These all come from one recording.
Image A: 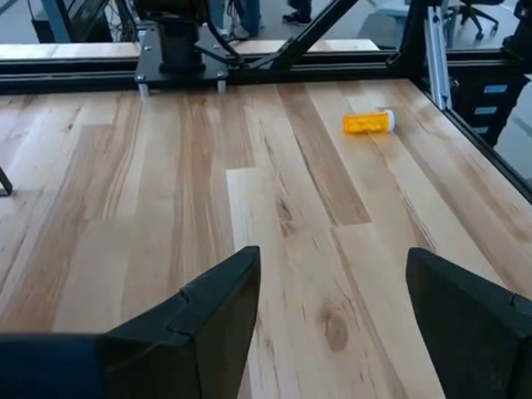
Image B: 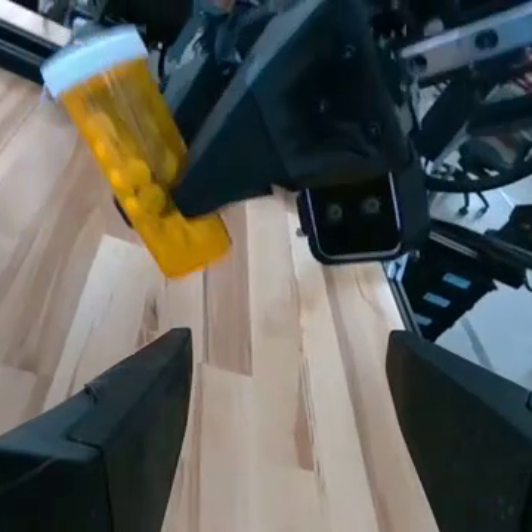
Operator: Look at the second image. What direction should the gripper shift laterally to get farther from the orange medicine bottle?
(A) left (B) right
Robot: B
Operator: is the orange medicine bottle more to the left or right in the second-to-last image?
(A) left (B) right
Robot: B
